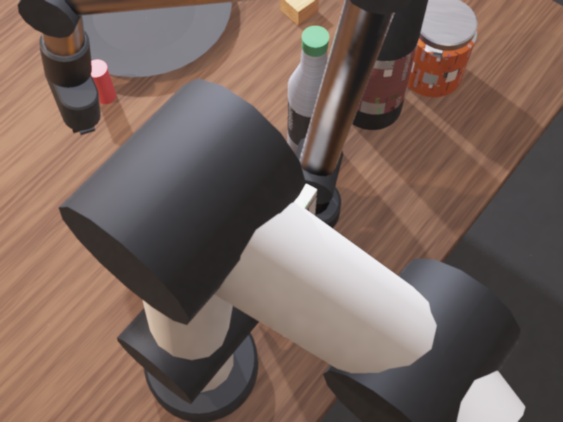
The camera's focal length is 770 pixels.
<question>how far away is the jar at (443, 48) from the camera in this shot
[inches]</question>
<answer>39.1</answer>
<question>how far away is the cylinder at (103, 81) from the camera in this shot
[inches]</question>
<answer>41.1</answer>
<question>how far away is pixel (236, 24) from the camera in this shot
[inches]</question>
<answer>45.3</answer>
<question>how far away is pixel (170, 146) from the camera in this shot
[inches]</question>
<answer>16.8</answer>
<question>how far away is pixel (384, 103) from the camera in this shot
[inches]</question>
<answer>39.8</answer>
